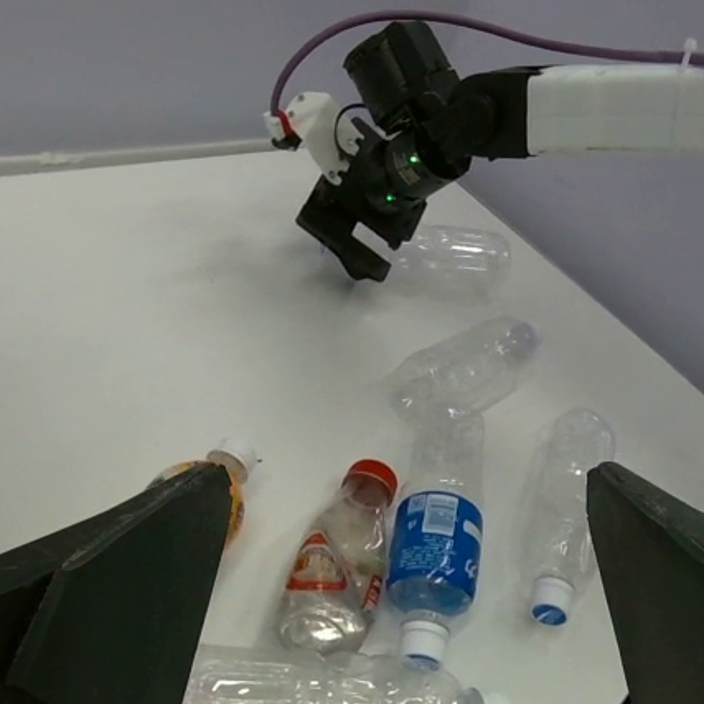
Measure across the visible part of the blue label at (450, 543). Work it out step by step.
Physical span: about 6.0 cm
Edge pixels: (394, 536), (481, 548)
Span in the image = sqrt((481 - 394)^2 + (548 - 536)^2) = 88 px
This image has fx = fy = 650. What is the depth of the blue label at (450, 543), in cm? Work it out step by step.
Distance = focal length * physical span / span in the image = 650 * 6.0 / 88 = 44.3 cm
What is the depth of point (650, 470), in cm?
66.1
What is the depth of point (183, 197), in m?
0.68
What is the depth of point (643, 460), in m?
0.67
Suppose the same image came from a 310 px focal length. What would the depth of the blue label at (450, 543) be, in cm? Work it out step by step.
Distance = focal length * physical span / span in the image = 310 * 6.0 / 88 = 21.1 cm
